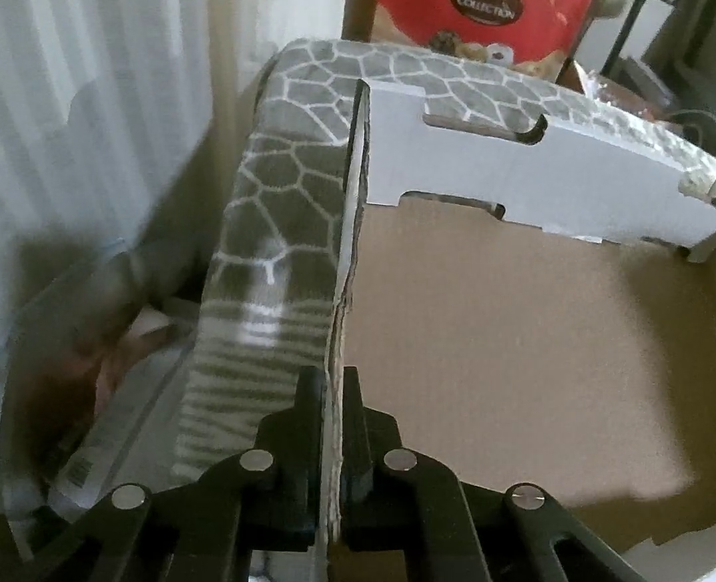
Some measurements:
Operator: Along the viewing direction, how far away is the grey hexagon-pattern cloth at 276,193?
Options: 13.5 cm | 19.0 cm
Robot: 19.0 cm
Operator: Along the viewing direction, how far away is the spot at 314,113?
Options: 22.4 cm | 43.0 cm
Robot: 22.4 cm
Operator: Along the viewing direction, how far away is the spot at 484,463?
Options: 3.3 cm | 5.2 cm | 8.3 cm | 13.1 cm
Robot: 13.1 cm
